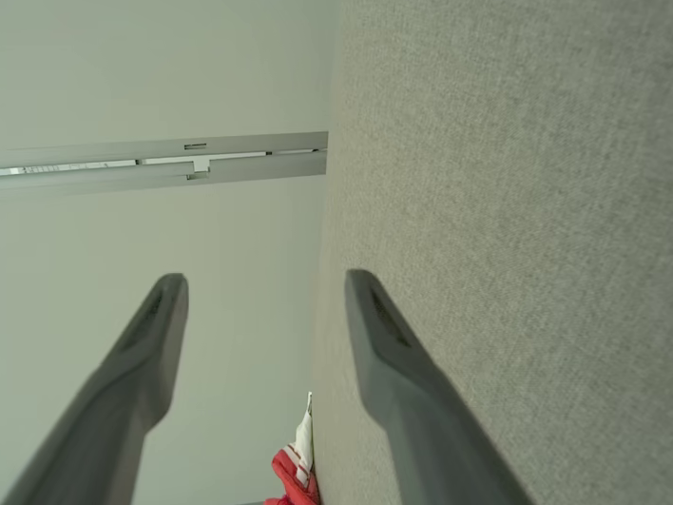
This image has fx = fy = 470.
Looking at the spot at pixel x=176, y=244 and the spot at pixel x=590, y=215, the one further back is the spot at pixel x=176, y=244.
Comparing how far the spot at pixel x=151, y=347 and the spot at pixel x=535, y=65 are from the camera, the nearer is the spot at pixel x=151, y=347.
Measured from the camera, the spot at pixel x=548, y=247 is 169 mm away.
